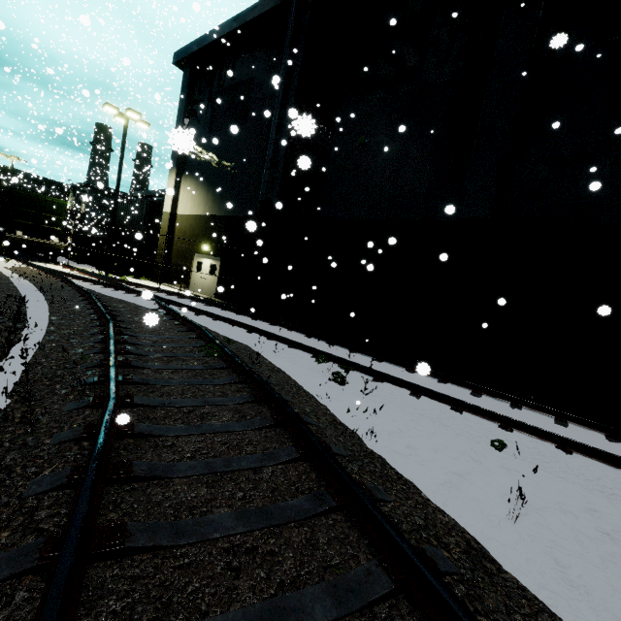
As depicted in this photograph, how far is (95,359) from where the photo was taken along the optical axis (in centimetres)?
527

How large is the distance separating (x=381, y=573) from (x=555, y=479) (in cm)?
376

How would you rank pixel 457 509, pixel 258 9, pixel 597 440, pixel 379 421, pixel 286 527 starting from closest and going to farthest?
pixel 286 527 < pixel 457 509 < pixel 379 421 < pixel 597 440 < pixel 258 9

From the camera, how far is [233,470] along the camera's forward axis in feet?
10.2

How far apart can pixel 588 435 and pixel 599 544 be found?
413cm

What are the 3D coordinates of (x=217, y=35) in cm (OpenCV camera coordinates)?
(-541, -1607, 1814)

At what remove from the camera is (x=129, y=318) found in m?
8.83

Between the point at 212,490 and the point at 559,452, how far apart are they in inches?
218

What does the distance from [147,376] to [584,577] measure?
5664 millimetres

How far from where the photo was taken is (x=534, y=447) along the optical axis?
5.13 meters

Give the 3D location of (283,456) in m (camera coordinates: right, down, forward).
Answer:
(-0.29, 1.61, 3.42)

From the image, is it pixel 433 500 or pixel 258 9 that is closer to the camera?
pixel 433 500

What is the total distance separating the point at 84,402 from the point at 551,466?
21.7 ft

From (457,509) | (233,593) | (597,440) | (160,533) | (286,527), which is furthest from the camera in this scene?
(597,440)

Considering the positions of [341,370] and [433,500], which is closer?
[433,500]

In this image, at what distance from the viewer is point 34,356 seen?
5230mm

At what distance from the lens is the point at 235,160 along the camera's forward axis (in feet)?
59.7

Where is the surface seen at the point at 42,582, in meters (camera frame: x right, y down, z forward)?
(-1.53, 1.56, 1.78)

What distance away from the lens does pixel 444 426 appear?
18.3 ft

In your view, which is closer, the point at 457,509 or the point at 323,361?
the point at 457,509

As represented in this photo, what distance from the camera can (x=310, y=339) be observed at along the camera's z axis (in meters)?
10.8

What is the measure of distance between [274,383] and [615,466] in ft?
18.5

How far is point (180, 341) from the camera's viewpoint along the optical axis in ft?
24.7
